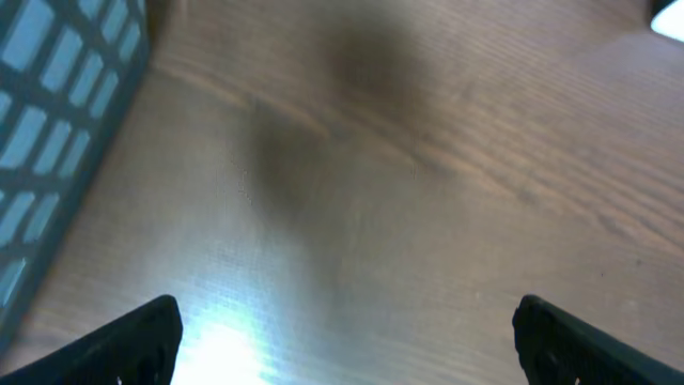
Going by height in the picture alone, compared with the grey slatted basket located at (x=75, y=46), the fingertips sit lower.
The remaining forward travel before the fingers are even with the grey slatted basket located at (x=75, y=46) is 9.4 cm.
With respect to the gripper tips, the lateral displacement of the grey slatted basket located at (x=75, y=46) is 11.9 cm to the left.
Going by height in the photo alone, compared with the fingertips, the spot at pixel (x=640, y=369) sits lower.
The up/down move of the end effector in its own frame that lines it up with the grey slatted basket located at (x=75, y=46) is 6.4 cm up.
